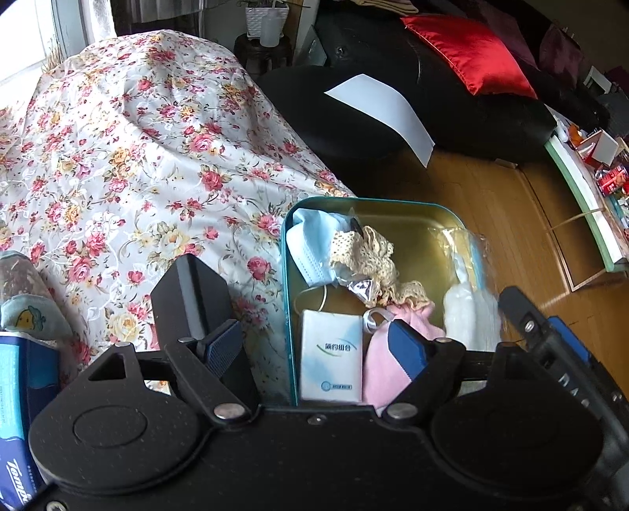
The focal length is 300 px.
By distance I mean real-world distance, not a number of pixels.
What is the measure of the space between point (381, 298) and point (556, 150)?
1.202 metres

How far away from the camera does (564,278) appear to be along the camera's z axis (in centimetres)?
83.3

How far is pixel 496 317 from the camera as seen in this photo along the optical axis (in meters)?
0.208

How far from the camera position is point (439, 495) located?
1.35 inches

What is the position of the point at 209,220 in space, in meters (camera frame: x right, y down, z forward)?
(-0.097, -0.033, 0.251)

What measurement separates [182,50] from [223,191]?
34.2cm

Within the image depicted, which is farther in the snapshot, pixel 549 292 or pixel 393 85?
pixel 549 292

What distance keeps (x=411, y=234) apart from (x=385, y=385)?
17.3 cm

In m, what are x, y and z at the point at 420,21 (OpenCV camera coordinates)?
(0.344, -0.780, 0.693)

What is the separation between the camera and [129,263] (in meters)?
0.219

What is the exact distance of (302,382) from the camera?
0.195m

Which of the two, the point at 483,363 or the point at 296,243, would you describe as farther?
the point at 296,243

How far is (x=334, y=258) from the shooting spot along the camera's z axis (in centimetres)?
22.3

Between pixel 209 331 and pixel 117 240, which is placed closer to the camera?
pixel 209 331

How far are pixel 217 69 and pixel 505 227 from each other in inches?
38.34

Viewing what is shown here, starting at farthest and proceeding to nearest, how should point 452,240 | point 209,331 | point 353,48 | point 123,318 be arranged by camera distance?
point 353,48, point 452,240, point 123,318, point 209,331

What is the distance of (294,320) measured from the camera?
23.0cm

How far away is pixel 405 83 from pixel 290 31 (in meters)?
0.443

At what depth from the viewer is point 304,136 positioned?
467 mm

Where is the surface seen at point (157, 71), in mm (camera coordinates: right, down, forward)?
(-233, -270, 319)

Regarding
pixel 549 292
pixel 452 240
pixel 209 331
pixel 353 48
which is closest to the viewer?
pixel 209 331

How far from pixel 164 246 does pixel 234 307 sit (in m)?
0.085

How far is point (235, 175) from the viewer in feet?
0.879
